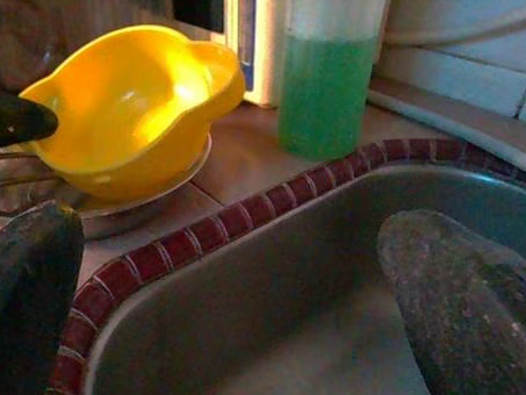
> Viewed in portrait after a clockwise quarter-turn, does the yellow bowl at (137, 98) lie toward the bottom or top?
top
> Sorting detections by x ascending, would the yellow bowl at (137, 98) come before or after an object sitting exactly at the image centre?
before
